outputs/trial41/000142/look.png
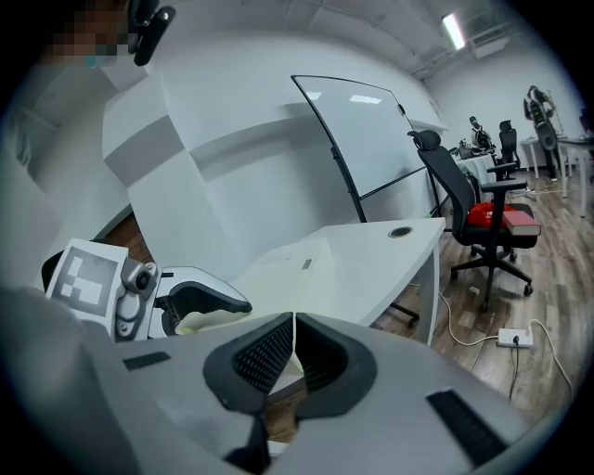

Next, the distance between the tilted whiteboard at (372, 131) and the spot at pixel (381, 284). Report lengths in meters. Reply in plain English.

Around 1.068 m, point to point.

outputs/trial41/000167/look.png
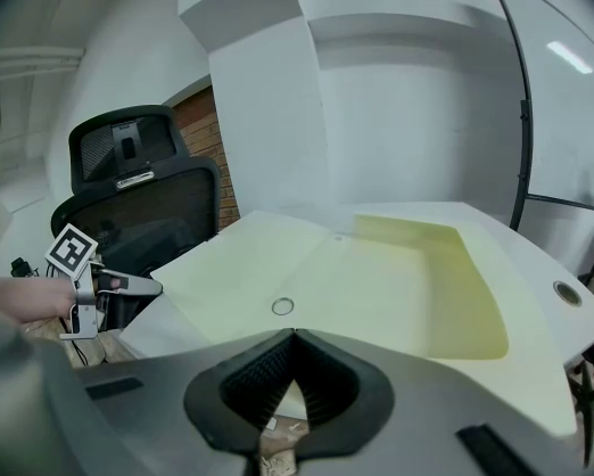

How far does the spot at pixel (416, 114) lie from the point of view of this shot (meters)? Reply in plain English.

0.537 m from the camera.

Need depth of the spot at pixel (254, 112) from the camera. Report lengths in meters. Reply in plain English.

I'd say 0.538 m.

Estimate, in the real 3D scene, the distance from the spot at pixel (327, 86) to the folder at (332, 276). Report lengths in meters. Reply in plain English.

Roughly 0.757 m in a straight line.

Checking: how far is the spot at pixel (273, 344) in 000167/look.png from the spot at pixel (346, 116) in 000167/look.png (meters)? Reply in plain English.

About 0.804 m apart.

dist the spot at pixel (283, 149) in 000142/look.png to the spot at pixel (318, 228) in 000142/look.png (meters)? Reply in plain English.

0.619 m or so.

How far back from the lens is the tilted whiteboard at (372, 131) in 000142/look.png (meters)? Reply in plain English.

It's 0.750 m away.

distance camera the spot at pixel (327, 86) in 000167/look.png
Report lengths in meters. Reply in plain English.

Somewhere near 0.575 m.

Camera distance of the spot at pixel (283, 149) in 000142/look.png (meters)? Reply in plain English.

Approximately 0.861 m.

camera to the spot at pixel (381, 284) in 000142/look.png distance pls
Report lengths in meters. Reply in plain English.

The depth is 0.195 m.

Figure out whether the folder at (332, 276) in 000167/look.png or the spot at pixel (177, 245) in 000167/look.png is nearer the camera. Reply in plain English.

The folder at (332, 276) in 000167/look.png, by the look of it.

